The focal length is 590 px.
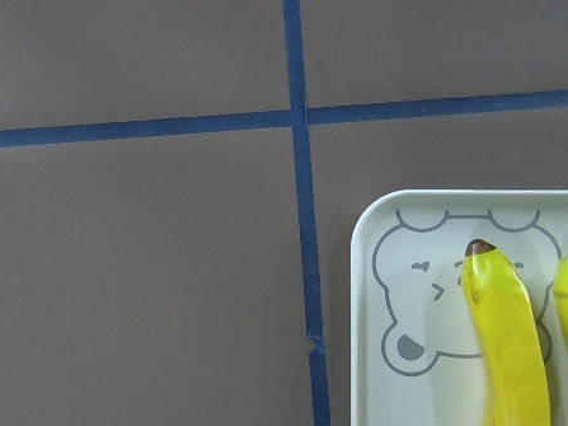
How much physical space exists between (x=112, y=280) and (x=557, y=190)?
0.27 m

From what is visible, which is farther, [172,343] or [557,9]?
[557,9]

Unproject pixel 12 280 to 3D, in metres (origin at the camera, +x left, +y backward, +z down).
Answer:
(0.161, -0.339, 0.040)

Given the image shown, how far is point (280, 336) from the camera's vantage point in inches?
13.84

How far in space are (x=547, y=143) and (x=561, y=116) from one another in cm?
1.8

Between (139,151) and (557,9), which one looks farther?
(557,9)

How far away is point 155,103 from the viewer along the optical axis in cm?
34.8

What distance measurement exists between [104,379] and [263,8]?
0.24 meters

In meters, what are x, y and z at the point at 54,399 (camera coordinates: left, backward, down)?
(0.136, -0.339, 0.111)

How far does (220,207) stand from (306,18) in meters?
0.12

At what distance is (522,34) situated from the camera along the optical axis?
0.37 m

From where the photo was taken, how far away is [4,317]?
0.34m

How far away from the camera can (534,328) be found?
13.05 inches

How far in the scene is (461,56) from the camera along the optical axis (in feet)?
1.20

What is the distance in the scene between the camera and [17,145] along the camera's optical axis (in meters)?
0.34

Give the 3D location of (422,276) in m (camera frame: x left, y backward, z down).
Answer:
(-0.082, -0.359, 0.038)

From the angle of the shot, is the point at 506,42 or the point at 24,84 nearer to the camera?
the point at 24,84

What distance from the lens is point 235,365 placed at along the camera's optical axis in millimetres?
349

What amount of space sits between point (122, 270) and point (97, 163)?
0.214 feet

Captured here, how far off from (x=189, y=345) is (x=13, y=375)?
0.349ft

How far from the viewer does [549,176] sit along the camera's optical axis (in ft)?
1.21
